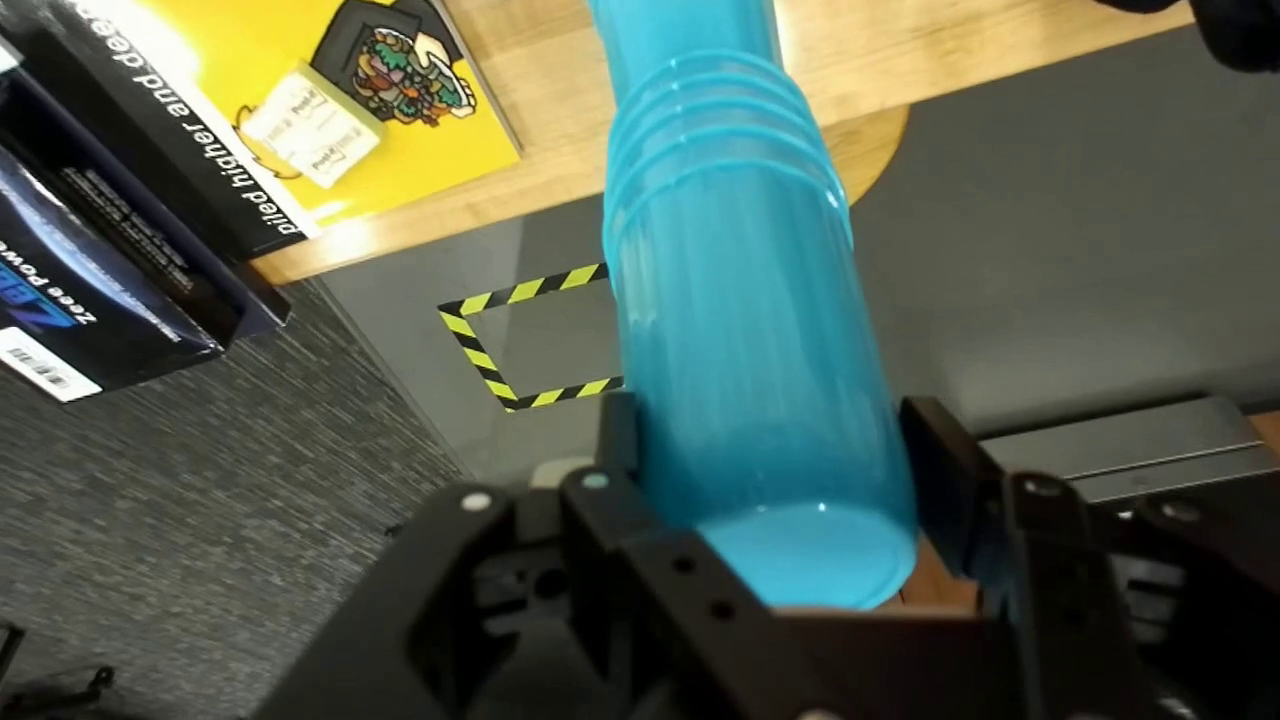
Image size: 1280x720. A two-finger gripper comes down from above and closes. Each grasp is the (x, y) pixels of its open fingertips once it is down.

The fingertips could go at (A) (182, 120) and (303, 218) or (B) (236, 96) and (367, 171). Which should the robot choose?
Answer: B

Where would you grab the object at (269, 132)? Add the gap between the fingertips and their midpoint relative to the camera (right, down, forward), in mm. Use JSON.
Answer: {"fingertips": [[251, 65], [369, 175]], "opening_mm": 77, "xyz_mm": [-172, -125, 388]}

